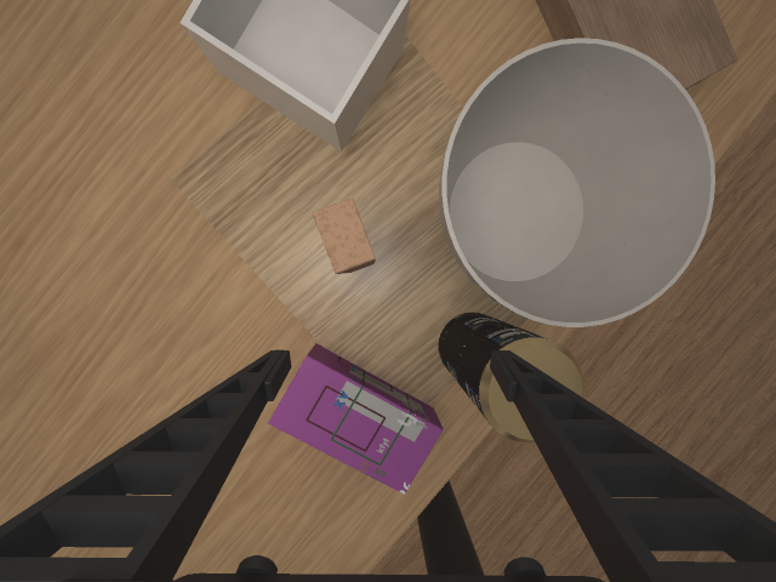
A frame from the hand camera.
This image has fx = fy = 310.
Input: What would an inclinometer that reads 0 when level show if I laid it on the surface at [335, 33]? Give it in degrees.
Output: 0
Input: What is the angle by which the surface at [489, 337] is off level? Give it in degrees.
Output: 90
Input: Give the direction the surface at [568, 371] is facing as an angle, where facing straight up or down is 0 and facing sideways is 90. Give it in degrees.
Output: 0
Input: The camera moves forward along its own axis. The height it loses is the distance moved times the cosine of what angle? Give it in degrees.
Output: 5
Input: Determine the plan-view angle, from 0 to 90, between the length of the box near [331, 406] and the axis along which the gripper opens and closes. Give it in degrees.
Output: 30
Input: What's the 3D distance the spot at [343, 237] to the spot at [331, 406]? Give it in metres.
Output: 0.16
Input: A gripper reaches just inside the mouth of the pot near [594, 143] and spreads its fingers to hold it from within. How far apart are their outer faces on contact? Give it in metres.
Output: 0.18
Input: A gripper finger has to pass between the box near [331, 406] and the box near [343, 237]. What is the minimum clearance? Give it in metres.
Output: 0.08
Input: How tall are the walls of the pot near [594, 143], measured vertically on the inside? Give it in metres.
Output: 0.09
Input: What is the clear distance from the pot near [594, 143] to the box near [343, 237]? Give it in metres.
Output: 0.05
